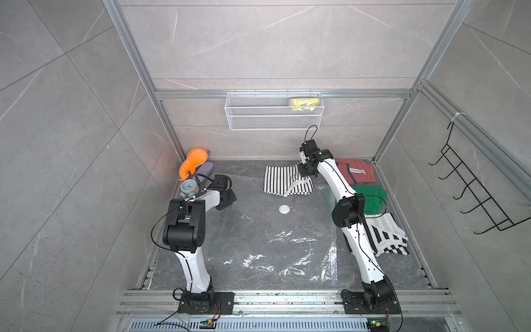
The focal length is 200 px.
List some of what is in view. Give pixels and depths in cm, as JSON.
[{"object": "black wire hook rack", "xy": [470, 181], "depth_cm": 68.6}]
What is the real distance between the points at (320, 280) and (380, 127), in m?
0.851
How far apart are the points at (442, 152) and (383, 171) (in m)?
0.442
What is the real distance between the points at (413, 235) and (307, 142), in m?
0.686
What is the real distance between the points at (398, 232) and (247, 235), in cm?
69.0
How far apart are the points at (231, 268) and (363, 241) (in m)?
0.526
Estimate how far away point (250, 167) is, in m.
1.193
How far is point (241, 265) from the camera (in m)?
0.835
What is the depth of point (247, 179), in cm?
113.5
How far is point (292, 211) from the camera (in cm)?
100.4
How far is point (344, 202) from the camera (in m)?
0.673
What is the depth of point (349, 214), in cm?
72.3
